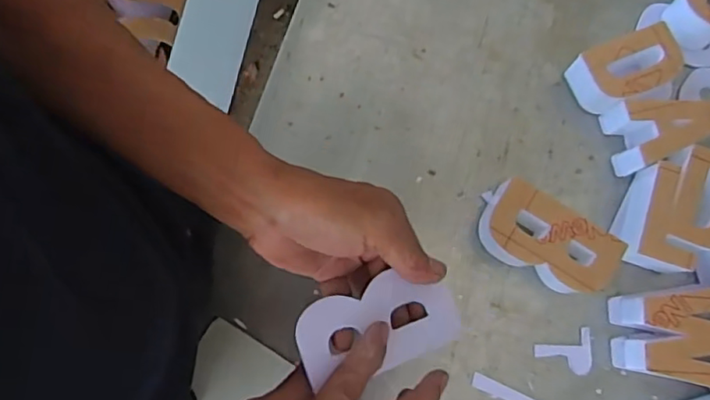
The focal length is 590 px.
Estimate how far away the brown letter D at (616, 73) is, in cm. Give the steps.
Edge pixels: (572, 93), (681, 53)
Real span ≈ 10.4 cm
Span in pixels = √((681 - 572)² + (93 - 53)²) = 116 px
Depth = focal length · real span / span in pixels = 590 · 10.4 / 116 = 52.9 cm
